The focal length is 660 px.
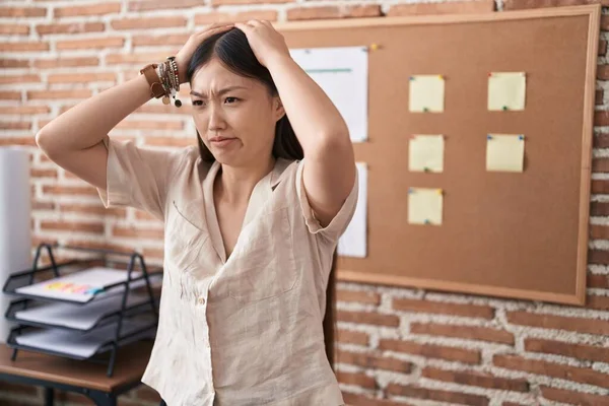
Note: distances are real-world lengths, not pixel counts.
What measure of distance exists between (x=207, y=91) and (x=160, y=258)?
1211mm

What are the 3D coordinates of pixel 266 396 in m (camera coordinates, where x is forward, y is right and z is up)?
(1.33, -0.08, -0.39)

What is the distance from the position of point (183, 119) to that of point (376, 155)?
0.72 meters

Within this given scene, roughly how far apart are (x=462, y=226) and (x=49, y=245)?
1.55 m

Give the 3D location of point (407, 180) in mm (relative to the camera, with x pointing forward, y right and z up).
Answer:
(2031, 318, 71)

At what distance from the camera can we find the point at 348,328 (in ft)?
7.13

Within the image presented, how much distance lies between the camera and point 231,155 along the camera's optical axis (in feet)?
4.40

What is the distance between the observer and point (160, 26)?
2307 mm

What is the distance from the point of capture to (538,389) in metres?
1.94

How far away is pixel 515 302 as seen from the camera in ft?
6.37

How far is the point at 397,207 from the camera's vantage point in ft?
6.73

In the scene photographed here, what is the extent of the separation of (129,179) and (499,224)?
3.54ft

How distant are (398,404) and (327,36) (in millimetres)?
1198

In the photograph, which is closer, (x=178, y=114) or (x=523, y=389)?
(x=523, y=389)

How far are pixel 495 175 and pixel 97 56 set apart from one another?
1477 millimetres

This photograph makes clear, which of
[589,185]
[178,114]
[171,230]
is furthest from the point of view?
[178,114]

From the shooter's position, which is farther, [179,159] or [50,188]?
[50,188]

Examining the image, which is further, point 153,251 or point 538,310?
point 153,251

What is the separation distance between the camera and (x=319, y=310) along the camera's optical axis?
1378 mm

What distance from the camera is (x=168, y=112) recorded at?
234 centimetres

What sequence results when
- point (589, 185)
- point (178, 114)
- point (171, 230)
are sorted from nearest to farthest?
point (171, 230)
point (589, 185)
point (178, 114)

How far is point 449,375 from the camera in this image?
80.4 inches

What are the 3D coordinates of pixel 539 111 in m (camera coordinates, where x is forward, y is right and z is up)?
(1.85, 0.66, 0.26)
